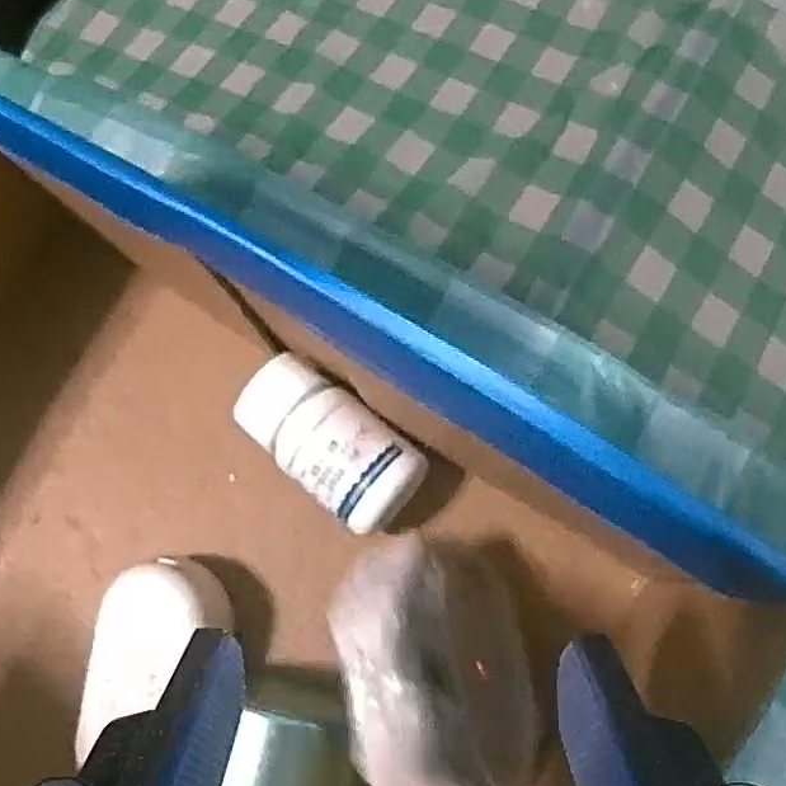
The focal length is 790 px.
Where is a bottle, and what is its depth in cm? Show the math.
Position in the image: (330, 460)
Endpoints: (251, 379), (405, 506)
Size in pixels = sqrt((405 - 251)**2 + (506 - 379)**2) = 200 px
Physical size ~ 5.3 cm
Distance = focal length * physical size / size in pixels = 790 * 5.3 / 200 = 20.9 cm
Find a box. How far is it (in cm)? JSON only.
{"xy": [353, 307], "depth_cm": 11.5}
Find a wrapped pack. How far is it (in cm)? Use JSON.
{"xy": [436, 682], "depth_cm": 19.2}
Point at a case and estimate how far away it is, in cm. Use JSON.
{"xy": [150, 650], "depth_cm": 19.7}
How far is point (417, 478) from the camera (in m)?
0.206
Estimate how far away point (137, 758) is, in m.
0.083
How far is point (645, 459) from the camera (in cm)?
21.7
